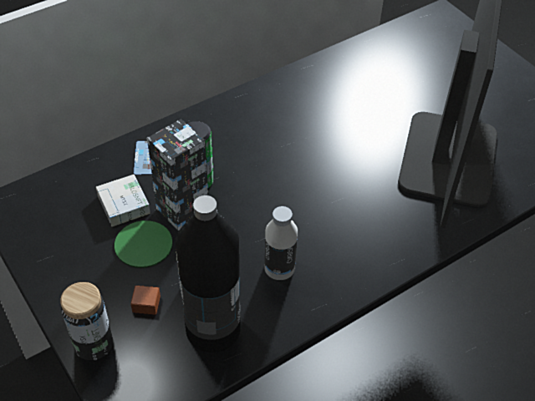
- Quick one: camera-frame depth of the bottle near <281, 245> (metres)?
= 1.26
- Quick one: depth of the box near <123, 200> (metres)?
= 1.40
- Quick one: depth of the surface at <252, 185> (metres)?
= 1.47
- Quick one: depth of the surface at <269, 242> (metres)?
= 1.27
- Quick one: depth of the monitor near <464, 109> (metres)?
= 1.30
